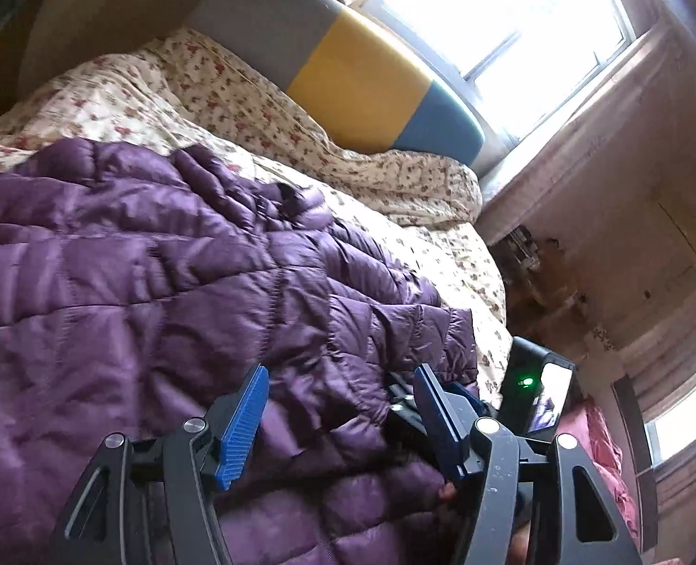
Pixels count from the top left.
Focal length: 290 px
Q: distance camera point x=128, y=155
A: 157 millimetres
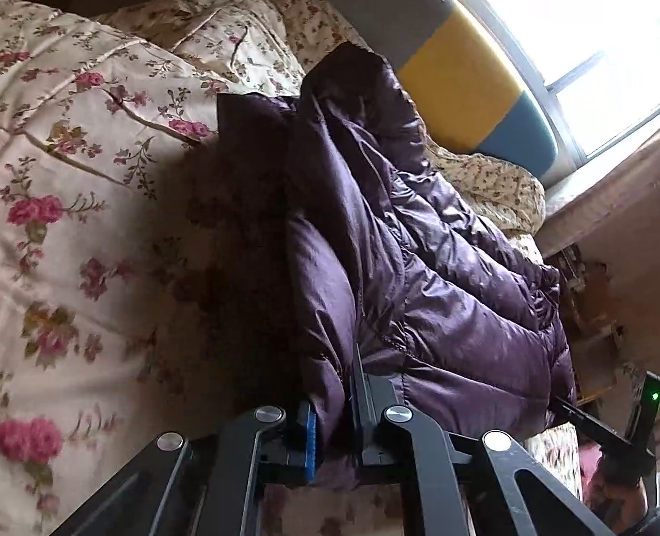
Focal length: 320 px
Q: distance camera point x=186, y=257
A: 154 millimetres
